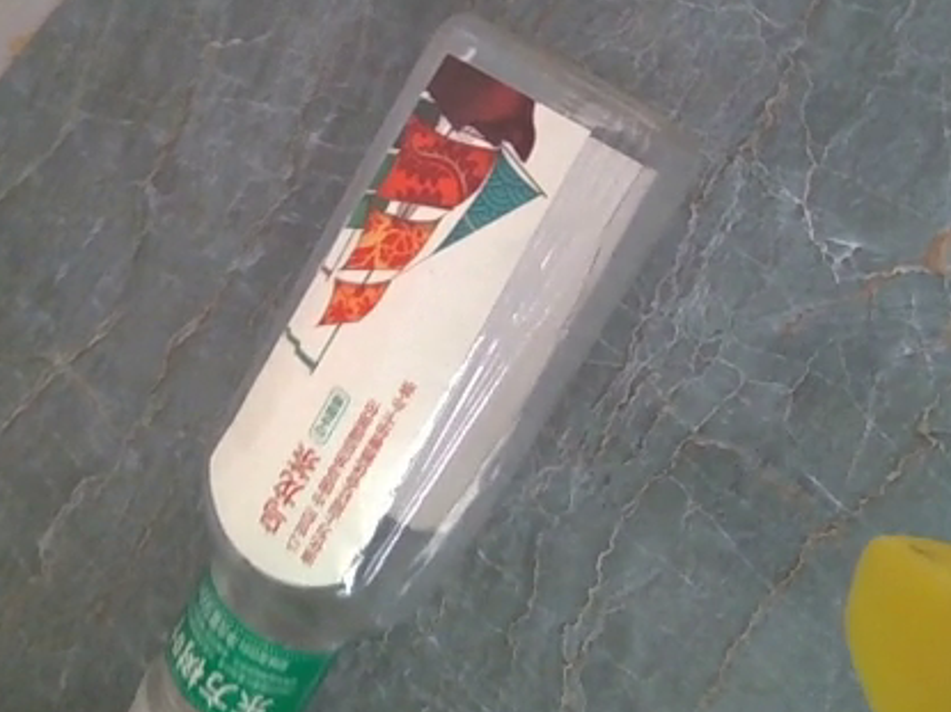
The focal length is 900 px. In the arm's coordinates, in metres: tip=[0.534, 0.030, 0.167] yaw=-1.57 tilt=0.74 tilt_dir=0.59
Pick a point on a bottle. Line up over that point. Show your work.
Bottle: pixel (516, 188)
Spot straight below the gripper: (670, 454)
Error right in the picture: about -0.014 m
Error up in the picture: about 0.056 m
Picture right, in the arm's axes = (cos(yaw), sin(yaw)) = (cos(-1.57), sin(-1.57)) = (0.001, -1.000)
Picture up, in the arm's axes = (-sin(yaw), cos(yaw)) = (1.000, 0.001)
Move = error right * picture right + error up * picture up = -0.014 * (0.001, -1.000) + 0.056 * (1.000, 0.001) = (0.056, 0.014) m
Target = tip + move = (0.534, 0.030) + (0.056, 0.014) = (0.590, 0.044) m
Distance to move = sqrt(0.056^2 + 0.014^2) = 0.058 m
Lined up to begin with (within 0.02 m)? 0.058 >= 0.02, so no
